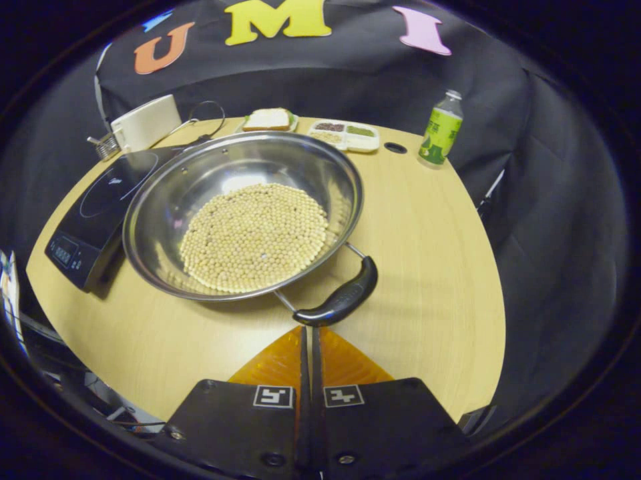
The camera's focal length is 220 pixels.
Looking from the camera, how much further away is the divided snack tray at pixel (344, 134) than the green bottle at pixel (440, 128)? 12.4 centimeters
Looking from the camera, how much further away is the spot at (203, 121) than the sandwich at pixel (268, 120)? 11.1 centimeters
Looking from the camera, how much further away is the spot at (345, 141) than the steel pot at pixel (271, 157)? 12.3 centimeters
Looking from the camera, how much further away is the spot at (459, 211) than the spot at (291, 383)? 24.7 centimeters
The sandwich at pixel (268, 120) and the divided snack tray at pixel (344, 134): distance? 19.2 centimeters
